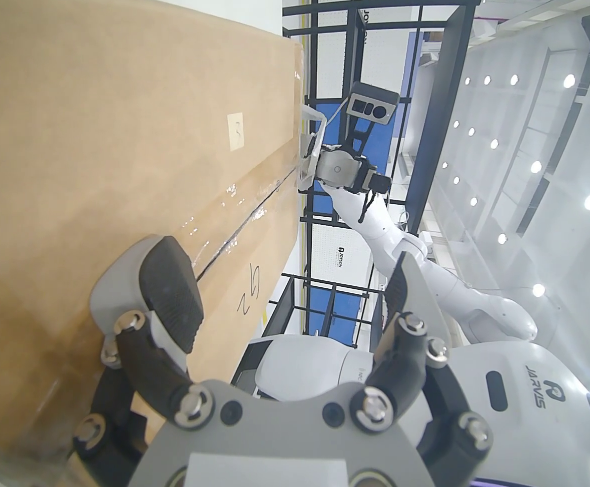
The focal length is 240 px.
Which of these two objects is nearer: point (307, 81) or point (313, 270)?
point (307, 81)

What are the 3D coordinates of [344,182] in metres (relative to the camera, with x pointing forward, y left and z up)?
(0.348, -0.071, 0.088)

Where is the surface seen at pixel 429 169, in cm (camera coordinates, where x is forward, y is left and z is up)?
(92.2, -51.1, 28.2)

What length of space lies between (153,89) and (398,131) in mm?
3161

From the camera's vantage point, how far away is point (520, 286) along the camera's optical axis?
400.3 cm

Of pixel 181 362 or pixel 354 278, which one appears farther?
pixel 354 278

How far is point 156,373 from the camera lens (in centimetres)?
6.3

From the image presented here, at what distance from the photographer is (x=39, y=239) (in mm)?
60

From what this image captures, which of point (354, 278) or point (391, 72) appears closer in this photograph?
point (391, 72)

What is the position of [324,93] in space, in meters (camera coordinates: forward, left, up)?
(2.741, -0.342, 1.724)

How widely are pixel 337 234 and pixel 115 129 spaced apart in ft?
11.465

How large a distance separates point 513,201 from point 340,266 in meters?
3.294

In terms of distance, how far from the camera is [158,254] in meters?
0.090

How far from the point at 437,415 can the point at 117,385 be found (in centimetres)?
9.9

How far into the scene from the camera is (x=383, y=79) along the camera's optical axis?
2.523 m

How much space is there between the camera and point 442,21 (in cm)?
87.8

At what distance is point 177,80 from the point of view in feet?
0.320

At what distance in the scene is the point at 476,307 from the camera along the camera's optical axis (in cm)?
55.3

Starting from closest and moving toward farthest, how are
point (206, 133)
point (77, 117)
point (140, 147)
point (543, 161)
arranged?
point (77, 117) < point (140, 147) < point (206, 133) < point (543, 161)

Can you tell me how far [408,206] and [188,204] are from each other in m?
1.219

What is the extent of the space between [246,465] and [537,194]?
553.7 cm

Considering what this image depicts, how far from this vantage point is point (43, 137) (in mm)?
57

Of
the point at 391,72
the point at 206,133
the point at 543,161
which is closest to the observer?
the point at 206,133
